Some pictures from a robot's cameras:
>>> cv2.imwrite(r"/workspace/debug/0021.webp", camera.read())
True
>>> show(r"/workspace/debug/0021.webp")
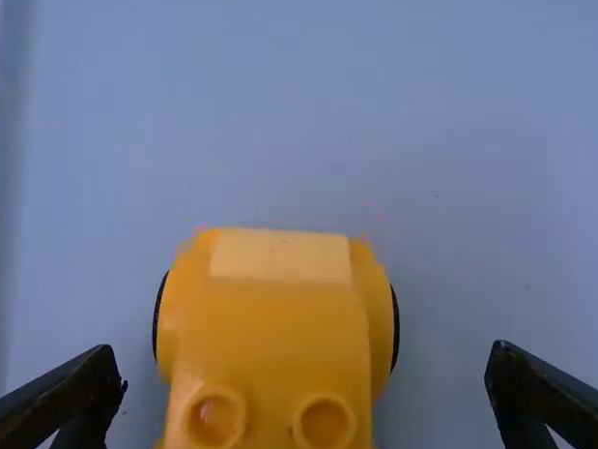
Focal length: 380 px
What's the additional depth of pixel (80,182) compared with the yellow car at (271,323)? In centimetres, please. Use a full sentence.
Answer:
Pixel (80,182) is farther from the camera than the yellow car at (271,323) by 6.1 cm.
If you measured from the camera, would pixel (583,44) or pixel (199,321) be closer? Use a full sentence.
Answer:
Of pixel (583,44) and pixel (199,321), the lower depth value goes to pixel (199,321).
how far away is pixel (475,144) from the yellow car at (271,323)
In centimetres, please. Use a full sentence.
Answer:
The distance separating the yellow car at (271,323) and pixel (475,144) is roughly 11.6 cm.
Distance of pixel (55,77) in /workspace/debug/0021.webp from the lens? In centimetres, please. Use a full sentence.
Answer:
The depth of pixel (55,77) in /workspace/debug/0021.webp is 14.6 cm.
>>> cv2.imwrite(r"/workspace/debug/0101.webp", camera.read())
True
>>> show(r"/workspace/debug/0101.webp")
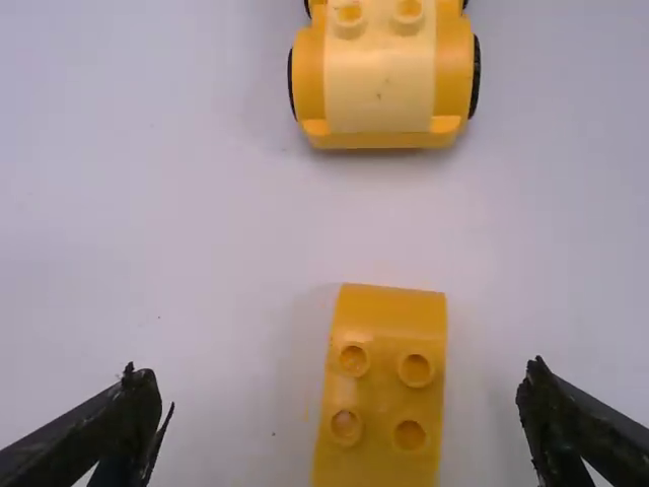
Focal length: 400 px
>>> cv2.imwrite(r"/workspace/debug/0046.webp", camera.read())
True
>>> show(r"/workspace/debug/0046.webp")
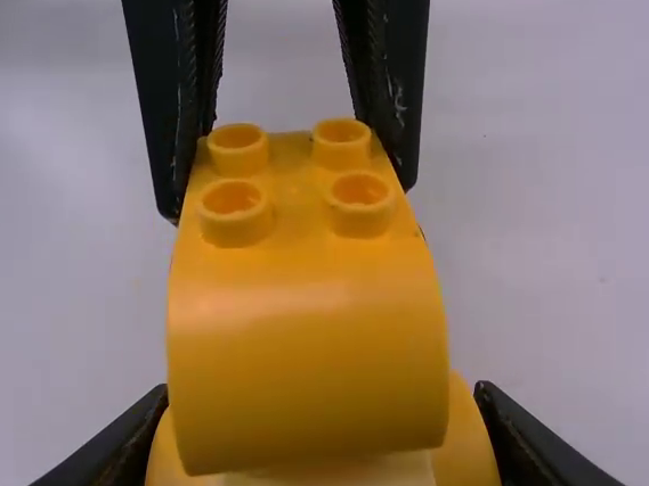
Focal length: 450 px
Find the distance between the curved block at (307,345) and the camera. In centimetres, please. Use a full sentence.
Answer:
Looking through the camera, the curved block at (307,345) is about 5.3 cm away.
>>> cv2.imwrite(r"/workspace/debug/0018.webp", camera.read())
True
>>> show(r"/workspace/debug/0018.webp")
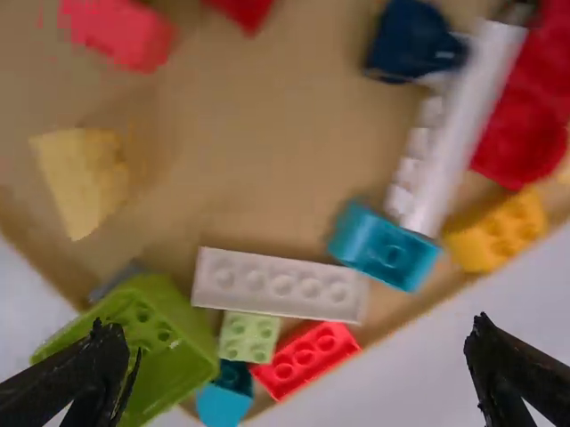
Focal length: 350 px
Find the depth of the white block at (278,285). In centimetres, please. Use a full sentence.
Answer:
In this image, the depth of the white block at (278,285) is roughly 19.6 cm.
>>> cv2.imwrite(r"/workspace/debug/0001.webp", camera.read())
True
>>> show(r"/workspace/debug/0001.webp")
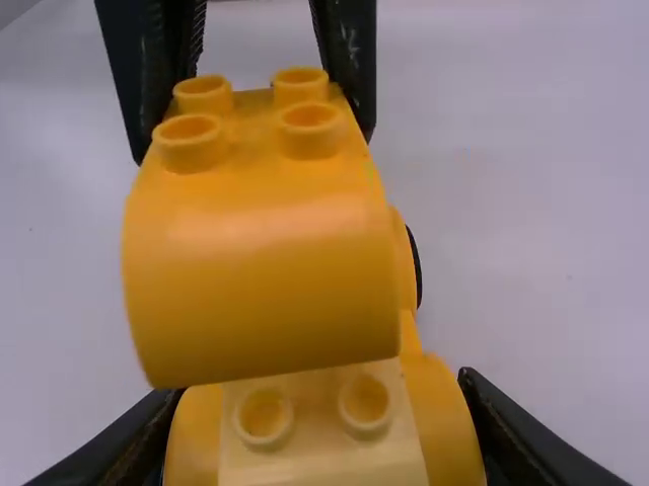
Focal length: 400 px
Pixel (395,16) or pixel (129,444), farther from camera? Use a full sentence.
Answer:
Out of pixel (395,16) and pixel (129,444), the one further from the camera is pixel (395,16).
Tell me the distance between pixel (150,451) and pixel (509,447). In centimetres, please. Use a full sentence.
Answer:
Measured in 3D, the distance from pixel (150,451) to pixel (509,447) is 6.2 cm.
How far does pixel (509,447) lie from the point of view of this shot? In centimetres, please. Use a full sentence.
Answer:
Pixel (509,447) is at a depth of 6.7 cm.
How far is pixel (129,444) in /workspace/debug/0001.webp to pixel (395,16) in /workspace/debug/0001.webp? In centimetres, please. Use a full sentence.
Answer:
Measured in 3D, the distance from pixel (129,444) in /workspace/debug/0001.webp to pixel (395,16) in /workspace/debug/0001.webp is 32.8 cm.
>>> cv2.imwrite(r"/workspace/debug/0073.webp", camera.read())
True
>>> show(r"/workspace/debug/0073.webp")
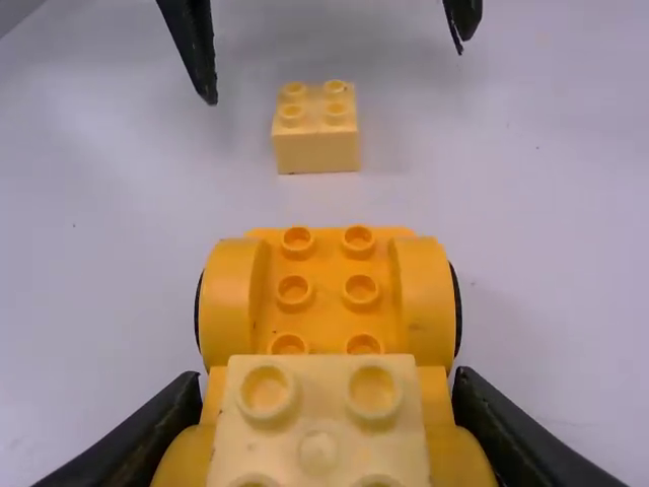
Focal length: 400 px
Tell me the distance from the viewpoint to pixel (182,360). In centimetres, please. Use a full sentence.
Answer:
Relative to the camera, pixel (182,360) sits at a depth of 11.2 cm.
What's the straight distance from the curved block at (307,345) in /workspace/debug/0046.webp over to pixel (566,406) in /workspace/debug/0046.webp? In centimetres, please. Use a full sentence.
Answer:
From the curved block at (307,345) in /workspace/debug/0046.webp to pixel (566,406) in /workspace/debug/0046.webp it is 8.3 cm.
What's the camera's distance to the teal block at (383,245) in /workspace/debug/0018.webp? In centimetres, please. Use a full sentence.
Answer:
The distance from the camera to the teal block at (383,245) in /workspace/debug/0018.webp is 19.3 cm.
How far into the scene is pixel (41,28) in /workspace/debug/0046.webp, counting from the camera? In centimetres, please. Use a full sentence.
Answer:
Relative to the camera, pixel (41,28) in /workspace/debug/0046.webp sits at a depth of 28.0 cm.
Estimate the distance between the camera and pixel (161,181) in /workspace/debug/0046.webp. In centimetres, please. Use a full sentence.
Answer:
The distance between the camera and pixel (161,181) in /workspace/debug/0046.webp comes out to 7.2 cm.
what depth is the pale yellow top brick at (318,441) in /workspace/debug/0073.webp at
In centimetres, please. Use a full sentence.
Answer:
The pale yellow top brick at (318,441) in /workspace/debug/0073.webp appears at a camera distance of 5.9 cm.
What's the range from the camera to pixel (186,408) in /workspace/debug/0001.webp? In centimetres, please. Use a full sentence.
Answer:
From where the picture was taken, pixel (186,408) in /workspace/debug/0001.webp is about 7.3 cm away.
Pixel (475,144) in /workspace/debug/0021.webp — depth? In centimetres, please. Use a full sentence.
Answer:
Pixel (475,144) in /workspace/debug/0021.webp has a depth from the camera of 14.7 cm.
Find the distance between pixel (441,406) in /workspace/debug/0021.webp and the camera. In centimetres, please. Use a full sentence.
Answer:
Pixel (441,406) in /workspace/debug/0021.webp appears at a camera distance of 12.0 cm.
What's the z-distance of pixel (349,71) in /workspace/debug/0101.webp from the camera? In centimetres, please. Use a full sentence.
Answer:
Pixel (349,71) in /workspace/debug/0101.webp has a depth from the camera of 11.4 cm.
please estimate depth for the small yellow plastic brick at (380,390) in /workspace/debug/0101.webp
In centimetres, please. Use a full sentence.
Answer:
The small yellow plastic brick at (380,390) in /workspace/debug/0101.webp has a depth from the camera of 10.2 cm.
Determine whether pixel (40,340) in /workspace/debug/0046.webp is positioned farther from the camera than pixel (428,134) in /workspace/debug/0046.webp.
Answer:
No.
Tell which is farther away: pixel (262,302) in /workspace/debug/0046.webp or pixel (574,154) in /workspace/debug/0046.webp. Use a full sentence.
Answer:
Of pixel (262,302) in /workspace/debug/0046.webp and pixel (574,154) in /workspace/debug/0046.webp, the one farther from the camera is pixel (574,154) in /workspace/debug/0046.webp.
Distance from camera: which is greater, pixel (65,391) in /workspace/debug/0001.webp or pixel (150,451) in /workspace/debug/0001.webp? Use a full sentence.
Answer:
Of pixel (65,391) in /workspace/debug/0001.webp and pixel (150,451) in /workspace/debug/0001.webp, the one farther from the camera is pixel (65,391) in /workspace/debug/0001.webp.
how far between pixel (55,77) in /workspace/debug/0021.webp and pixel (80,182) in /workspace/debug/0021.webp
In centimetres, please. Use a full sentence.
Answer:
As the crow flies, pixel (55,77) in /workspace/debug/0021.webp to pixel (80,182) in /workspace/debug/0021.webp is 4.7 cm.
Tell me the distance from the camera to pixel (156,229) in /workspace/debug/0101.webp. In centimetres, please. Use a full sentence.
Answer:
The range from the camera to pixel (156,229) in /workspace/debug/0101.webp is 15.0 cm.
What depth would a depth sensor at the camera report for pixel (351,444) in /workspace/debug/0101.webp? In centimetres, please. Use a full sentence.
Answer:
The distance between the lens and pixel (351,444) in /workspace/debug/0101.webp is 9.9 cm.
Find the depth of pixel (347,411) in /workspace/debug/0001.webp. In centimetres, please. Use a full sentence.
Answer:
Along the camera's viewing axis, pixel (347,411) in /workspace/debug/0001.webp is 6.6 cm out.
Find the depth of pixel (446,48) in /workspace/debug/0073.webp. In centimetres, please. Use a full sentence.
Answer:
The distance between the camera and pixel (446,48) in /workspace/debug/0073.webp comes out to 21.8 cm.
